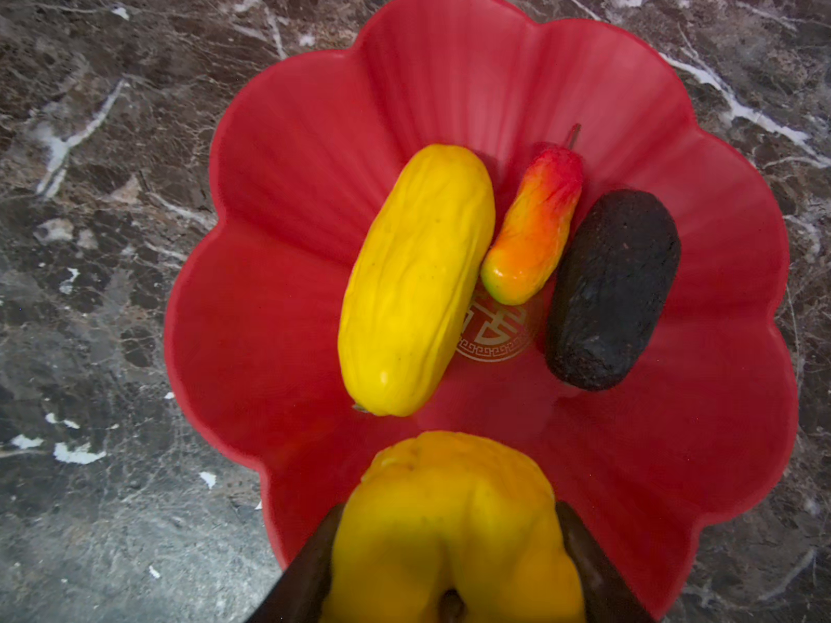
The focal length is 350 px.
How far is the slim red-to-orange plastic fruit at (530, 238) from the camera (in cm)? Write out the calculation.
True span ~ 8.1 cm
Edges: (501, 303), (572, 151)
Span in the image = sqrt((572 - 501)**2 + (303 - 151)**2) = 168 px
Distance from the camera = focal length * true span / span in the image = 350 * 8.1 / 168 = 16.9 cm
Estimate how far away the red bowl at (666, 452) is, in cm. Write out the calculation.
True span ~ 23.9 cm
Edges: (191, 255), (780, 336)
Span in the image = sqrt((780 - 191)**2 + (336 - 255)**2) = 595 px
Distance from the camera = focal length * true span / span in the image = 350 * 23.9 / 595 = 14.1 cm
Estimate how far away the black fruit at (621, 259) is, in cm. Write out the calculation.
True span ~ 9.0 cm
Edges: (572, 384), (648, 193)
Span in the image = sqrt((648 - 572)**2 + (384 - 193)**2) = 206 px
Distance from the camera = focal length * true span / span in the image = 350 * 9.0 / 206 = 15.3 cm
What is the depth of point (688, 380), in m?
0.165
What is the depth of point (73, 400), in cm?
16.1
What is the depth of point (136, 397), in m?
0.164
